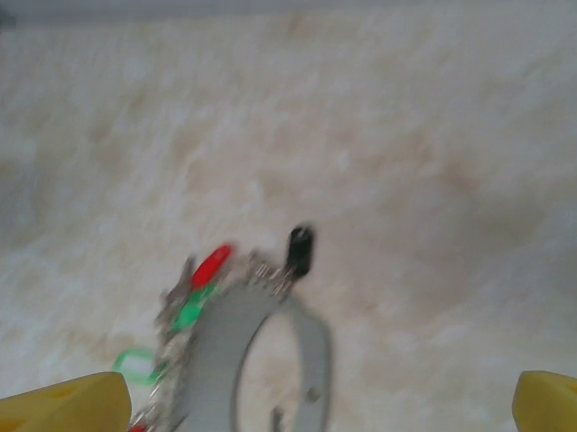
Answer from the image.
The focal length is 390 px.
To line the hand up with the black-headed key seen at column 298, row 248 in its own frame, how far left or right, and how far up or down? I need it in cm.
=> You'd move 1.7 cm to the left and 7.4 cm down.
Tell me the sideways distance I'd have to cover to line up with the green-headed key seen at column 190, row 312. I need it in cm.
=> Looks like 10.9 cm to the left.
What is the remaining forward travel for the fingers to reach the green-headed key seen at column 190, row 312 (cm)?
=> Looks like 20.4 cm.
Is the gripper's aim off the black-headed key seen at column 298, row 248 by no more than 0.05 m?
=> nope
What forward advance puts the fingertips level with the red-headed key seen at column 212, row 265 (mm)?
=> Approximately 225 mm.
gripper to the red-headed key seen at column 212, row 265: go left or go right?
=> Left for the red-headed key seen at column 212, row 265.
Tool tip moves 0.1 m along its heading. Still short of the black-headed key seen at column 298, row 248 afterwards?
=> yep
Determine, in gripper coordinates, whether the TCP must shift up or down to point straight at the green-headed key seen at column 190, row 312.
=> In the tool frame, the vertical direction toward the green-headed key seen at column 190, row 312 is down.
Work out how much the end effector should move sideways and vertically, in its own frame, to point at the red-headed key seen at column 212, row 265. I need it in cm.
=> The sideways and vertical offset from the gripper's axis to the red-headed key seen at column 212, row 265 is 9.1 cm to the left and 9.0 cm down.
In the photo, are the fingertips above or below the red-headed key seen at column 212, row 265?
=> The fingertips appear below the red-headed key seen at column 212, row 265 in the photo.
